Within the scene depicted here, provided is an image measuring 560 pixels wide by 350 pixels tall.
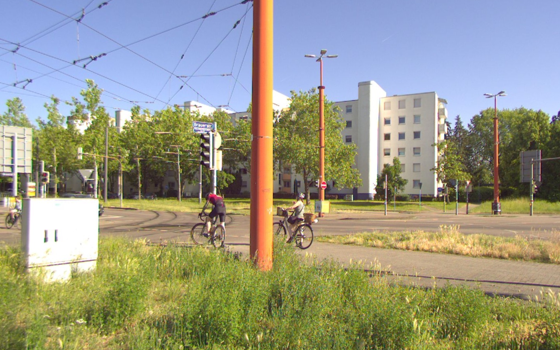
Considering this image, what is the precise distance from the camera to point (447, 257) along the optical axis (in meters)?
9.43

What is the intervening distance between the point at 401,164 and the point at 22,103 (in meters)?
60.9

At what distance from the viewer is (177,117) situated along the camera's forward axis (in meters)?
53.8

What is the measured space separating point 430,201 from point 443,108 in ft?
78.9

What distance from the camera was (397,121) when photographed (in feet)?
238

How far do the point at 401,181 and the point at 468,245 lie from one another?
50.2m

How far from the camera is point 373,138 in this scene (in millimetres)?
72174

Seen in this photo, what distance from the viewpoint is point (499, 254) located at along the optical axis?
10.2 m

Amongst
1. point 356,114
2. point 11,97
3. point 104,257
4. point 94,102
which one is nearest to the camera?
point 104,257

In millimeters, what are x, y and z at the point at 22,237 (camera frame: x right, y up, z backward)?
(-4203, -983, -6494)

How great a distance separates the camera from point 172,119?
55706 millimetres

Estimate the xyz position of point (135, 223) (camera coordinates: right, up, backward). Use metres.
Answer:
(-7.87, -2.55, -21.67)

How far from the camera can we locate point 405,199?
60.1 meters

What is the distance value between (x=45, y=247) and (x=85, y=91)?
4361 cm

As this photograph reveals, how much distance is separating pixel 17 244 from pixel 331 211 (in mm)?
28502

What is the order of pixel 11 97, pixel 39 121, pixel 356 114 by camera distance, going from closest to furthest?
pixel 39 121, pixel 11 97, pixel 356 114

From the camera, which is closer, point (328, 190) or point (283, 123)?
point (283, 123)

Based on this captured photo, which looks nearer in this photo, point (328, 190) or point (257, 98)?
point (257, 98)

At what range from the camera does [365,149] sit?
70671mm

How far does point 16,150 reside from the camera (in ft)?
98.5

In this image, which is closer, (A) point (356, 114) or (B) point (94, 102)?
(B) point (94, 102)

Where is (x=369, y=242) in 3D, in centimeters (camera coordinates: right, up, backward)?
(285, -206, -1248)

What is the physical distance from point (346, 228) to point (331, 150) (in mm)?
39861
